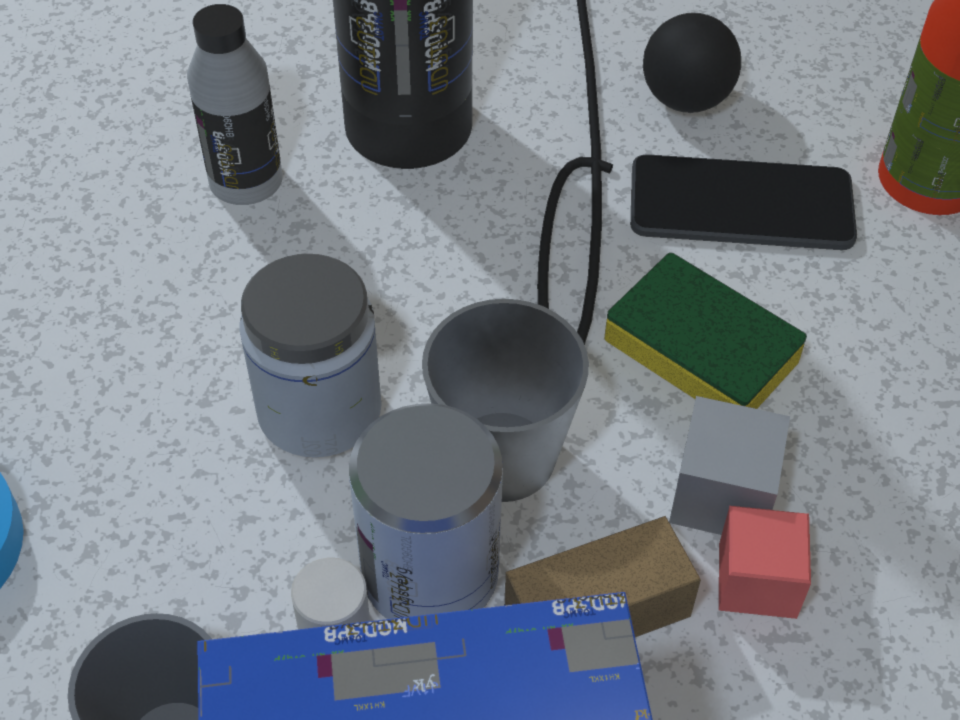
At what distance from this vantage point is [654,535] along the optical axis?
73.5 centimetres

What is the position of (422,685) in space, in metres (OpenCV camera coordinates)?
(-0.020, 0.115, 0.504)

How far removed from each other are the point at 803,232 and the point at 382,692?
0.514m

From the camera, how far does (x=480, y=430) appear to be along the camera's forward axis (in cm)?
69.2

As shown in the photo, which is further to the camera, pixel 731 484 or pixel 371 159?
pixel 371 159

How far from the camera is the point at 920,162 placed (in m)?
0.903

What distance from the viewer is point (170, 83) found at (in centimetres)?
100.2

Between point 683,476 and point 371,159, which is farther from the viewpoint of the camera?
point 371,159

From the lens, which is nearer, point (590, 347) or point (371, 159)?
point (590, 347)

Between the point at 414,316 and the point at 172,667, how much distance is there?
27.6cm

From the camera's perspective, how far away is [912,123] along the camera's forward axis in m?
0.892

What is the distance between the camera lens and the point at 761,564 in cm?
72.6

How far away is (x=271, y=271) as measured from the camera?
762mm

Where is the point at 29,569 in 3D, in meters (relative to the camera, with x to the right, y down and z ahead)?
(-0.243, 0.113, 0.768)

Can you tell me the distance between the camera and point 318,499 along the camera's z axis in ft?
2.612

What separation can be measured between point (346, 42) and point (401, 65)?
3.9cm

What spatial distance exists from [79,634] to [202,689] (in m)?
0.269
